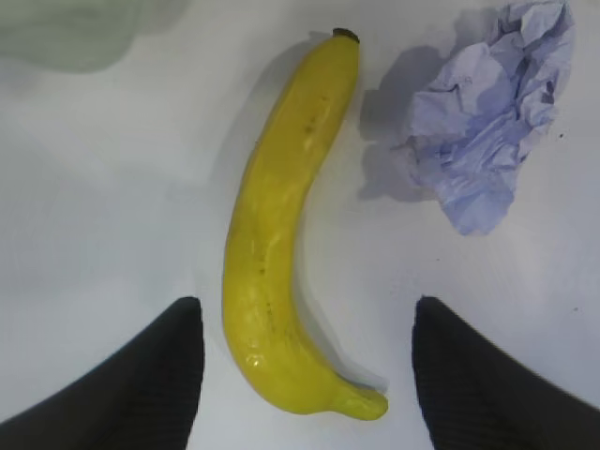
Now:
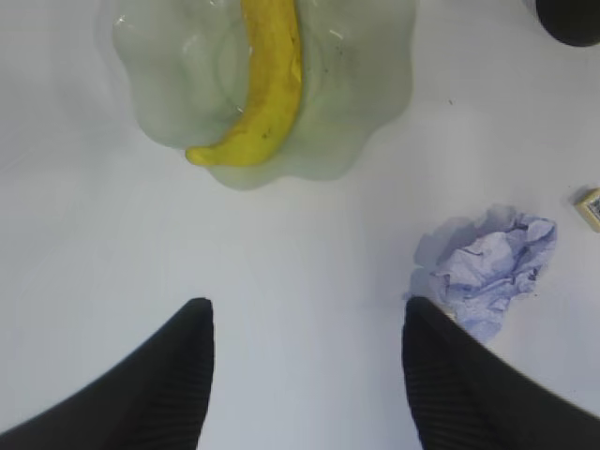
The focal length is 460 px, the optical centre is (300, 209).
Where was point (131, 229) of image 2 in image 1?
out of view
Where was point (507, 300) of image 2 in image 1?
[514, 147]
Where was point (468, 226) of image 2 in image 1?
[431, 58]
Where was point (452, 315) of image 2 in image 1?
[436, 203]
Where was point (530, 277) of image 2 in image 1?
[543, 98]
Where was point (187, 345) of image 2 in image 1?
on the gripper
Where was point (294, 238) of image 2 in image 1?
[172, 154]
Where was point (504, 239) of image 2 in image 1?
[488, 54]
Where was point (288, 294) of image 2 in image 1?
[187, 239]
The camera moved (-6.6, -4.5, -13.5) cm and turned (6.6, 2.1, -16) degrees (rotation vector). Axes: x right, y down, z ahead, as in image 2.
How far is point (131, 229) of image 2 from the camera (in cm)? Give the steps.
Same point in image 1: out of view, so can't triangulate
Depth ≈ 37.5 cm
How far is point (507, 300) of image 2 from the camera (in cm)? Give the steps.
Same point in image 1: (514, 147)
Lens distortion: small
Corrected for the turn = (514, 147) rotated by (-6.6, -2.1, 16) degrees = (495, 258)
Shift in y = 258 − 300 = -42 px
Pixels from centre = 258 − 209 = 49 px
Depth = (focal length × move down − pixels from centre × move ahead) ÷ shift = (460 × (-4.5) − 49 × (-13.5)) ÷ (-42) = (-2070 − (-661.5)) ÷ (-42) = -1408.5 ÷ (-42) = 33.5 cm
